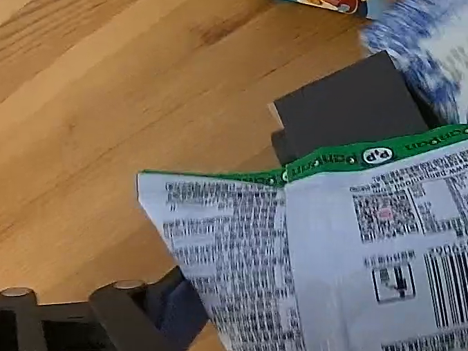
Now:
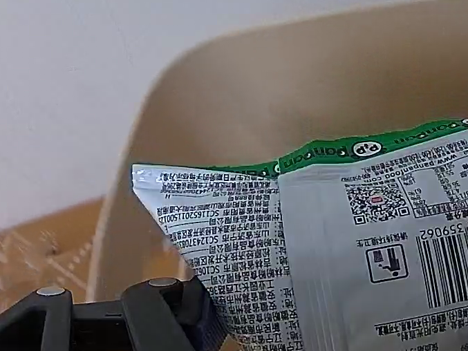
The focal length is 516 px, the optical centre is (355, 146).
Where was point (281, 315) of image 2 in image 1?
moved
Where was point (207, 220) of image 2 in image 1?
moved
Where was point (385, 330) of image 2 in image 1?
moved
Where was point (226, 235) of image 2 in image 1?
moved
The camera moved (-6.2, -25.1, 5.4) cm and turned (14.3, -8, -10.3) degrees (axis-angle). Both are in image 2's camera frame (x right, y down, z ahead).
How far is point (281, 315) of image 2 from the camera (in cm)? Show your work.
Same point in image 1: it moved, so can't triangulate
Depth by eye ≈ 11.2 cm
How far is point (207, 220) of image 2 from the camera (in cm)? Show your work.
Same point in image 1: it moved, so can't triangulate
Depth by eye ≈ 11.6 cm
